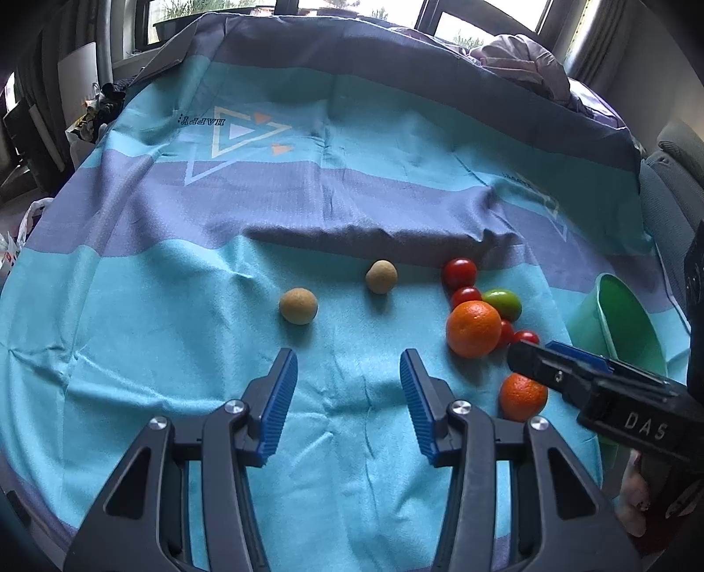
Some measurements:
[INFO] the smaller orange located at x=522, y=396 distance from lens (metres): 0.159
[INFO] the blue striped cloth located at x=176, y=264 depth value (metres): 0.169
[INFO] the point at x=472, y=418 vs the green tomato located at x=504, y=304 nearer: point at x=472, y=418
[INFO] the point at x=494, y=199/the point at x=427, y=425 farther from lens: point at x=494, y=199
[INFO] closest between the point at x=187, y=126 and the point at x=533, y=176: point at x=187, y=126
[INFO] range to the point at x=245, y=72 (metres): 0.329
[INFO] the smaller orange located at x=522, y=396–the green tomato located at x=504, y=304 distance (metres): 0.086
